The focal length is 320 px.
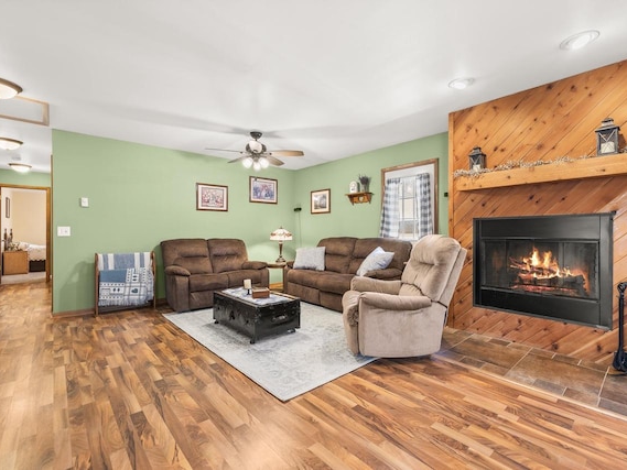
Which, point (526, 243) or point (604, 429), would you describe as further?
point (526, 243)

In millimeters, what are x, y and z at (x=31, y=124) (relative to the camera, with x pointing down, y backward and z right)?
(-1373, -4035, -3505)

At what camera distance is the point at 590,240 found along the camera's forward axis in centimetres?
270

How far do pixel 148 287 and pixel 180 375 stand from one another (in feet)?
8.06

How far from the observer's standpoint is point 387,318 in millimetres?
2665

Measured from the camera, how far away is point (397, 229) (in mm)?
4926

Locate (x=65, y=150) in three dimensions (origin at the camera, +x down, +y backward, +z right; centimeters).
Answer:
(-114, -434, -333)

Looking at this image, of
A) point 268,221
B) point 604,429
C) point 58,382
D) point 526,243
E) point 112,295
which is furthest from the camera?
point 268,221

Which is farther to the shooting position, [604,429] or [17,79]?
[17,79]

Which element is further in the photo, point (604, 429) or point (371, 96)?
point (371, 96)

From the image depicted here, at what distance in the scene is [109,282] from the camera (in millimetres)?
4354

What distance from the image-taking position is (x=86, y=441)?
5.72 ft

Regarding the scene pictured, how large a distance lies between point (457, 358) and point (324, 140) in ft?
11.1

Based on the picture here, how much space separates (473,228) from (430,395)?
1.99 metres

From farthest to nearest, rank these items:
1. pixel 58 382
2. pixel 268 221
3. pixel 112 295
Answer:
pixel 268 221 → pixel 112 295 → pixel 58 382

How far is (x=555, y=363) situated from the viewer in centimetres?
264

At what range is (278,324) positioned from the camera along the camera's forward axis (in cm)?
331

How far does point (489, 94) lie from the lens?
123 inches

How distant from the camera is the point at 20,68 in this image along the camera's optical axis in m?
2.68

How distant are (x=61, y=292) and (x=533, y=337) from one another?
5690 mm

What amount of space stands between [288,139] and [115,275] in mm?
3073

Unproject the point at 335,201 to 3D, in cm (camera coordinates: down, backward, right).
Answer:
(-63, -595, 43)

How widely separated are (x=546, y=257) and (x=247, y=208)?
15.7 feet
